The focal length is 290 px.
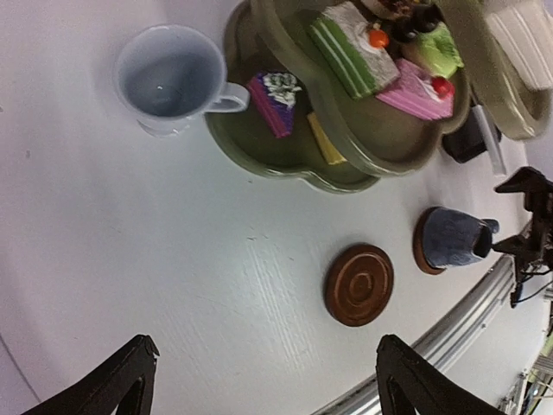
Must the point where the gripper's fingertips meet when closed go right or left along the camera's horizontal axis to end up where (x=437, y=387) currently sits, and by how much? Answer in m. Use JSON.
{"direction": "right", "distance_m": 0.044}

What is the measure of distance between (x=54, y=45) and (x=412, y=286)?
57.9 centimetres

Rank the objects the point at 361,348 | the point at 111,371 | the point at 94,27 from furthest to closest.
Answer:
the point at 361,348, the point at 94,27, the point at 111,371

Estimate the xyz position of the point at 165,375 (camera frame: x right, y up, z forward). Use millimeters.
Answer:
(-115, -193, 278)

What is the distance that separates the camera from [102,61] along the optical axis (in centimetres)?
26.2

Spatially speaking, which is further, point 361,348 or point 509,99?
point 361,348

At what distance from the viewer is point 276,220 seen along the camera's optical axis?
1.073 feet

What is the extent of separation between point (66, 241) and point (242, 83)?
0.831 feet

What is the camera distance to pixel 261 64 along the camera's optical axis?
1.045 feet

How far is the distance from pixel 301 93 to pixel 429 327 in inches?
16.66

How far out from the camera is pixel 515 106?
0.327 ft

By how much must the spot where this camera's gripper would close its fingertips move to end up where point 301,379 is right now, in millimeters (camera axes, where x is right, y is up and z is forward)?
(45, -176, 243)

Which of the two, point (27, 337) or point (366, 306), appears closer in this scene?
point (27, 337)

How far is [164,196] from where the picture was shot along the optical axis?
0.938 feet

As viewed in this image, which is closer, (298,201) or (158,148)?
(158,148)

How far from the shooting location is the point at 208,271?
300 mm

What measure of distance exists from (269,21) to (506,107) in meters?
0.155

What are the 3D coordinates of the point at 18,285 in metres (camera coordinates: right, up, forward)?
(-0.264, -0.088, 0.226)

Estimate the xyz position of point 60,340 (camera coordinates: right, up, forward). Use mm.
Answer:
(-223, -148, 240)

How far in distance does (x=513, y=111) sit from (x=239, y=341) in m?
0.325

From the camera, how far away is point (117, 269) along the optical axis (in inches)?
10.50

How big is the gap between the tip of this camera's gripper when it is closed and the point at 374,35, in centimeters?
19.2

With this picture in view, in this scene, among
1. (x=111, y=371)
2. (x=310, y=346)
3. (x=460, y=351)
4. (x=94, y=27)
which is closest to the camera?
(x=111, y=371)

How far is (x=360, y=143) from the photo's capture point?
0.199 m

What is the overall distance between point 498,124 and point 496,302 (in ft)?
1.978

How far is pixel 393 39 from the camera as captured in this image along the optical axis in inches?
8.12

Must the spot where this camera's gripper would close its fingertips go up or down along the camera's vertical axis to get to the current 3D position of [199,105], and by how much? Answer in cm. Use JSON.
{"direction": "up", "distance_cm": 12.9}
